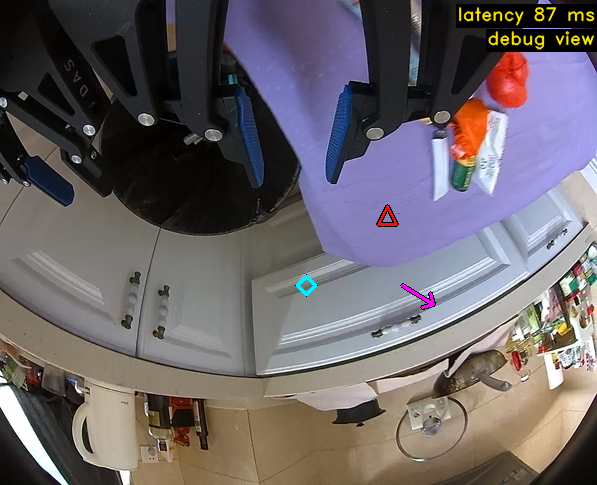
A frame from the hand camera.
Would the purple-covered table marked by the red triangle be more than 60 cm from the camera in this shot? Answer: No
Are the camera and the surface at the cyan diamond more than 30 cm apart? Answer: Yes
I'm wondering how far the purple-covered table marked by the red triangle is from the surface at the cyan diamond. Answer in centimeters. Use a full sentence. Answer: The segment joining the surface at the cyan diamond and the purple-covered table marked by the red triangle has a length of 43 cm.
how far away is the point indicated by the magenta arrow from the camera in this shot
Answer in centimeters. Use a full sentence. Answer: In camera coordinates, the point indicated by the magenta arrow has a depth of 44 cm.
